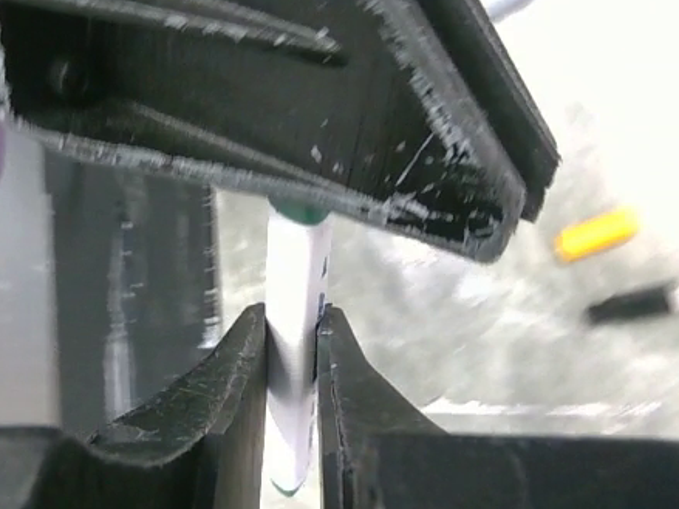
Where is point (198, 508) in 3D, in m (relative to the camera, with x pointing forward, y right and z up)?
(0.062, -0.015, -0.026)

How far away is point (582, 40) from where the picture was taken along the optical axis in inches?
10.70

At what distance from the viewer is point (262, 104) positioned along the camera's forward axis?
0.09 meters

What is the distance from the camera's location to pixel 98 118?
0.10 meters

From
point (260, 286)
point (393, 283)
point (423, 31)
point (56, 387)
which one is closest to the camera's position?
point (423, 31)

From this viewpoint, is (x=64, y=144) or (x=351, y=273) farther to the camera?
(x=351, y=273)

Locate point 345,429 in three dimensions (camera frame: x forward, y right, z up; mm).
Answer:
(77, 1, -22)

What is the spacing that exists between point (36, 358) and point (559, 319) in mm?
312

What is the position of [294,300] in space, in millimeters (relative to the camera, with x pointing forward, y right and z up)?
(126, -9, -10)

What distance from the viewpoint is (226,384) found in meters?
0.10

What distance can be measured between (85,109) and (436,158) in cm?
5.8

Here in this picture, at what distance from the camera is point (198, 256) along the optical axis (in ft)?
1.12

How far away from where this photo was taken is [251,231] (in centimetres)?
33.0

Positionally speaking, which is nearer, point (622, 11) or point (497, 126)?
point (497, 126)

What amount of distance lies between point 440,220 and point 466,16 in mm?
30

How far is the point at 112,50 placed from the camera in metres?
0.10

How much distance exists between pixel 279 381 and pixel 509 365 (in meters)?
0.17

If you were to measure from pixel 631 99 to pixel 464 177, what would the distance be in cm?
21.7

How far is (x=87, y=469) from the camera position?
0.04m

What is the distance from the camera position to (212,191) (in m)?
0.34

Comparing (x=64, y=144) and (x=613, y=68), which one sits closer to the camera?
(x=64, y=144)

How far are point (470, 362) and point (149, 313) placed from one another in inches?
7.24

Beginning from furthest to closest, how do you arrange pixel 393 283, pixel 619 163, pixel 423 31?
1. pixel 393 283
2. pixel 619 163
3. pixel 423 31
